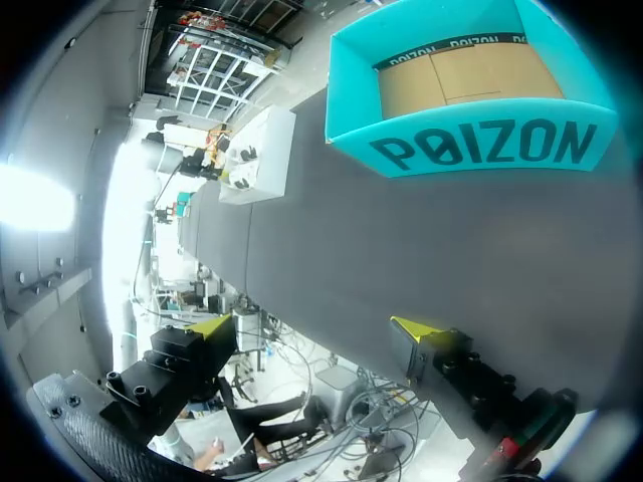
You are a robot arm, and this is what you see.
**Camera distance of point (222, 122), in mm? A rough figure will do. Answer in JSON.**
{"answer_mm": 4281}

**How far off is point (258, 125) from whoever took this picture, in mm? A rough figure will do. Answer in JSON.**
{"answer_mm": 662}

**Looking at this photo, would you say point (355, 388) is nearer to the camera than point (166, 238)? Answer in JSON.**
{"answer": true}

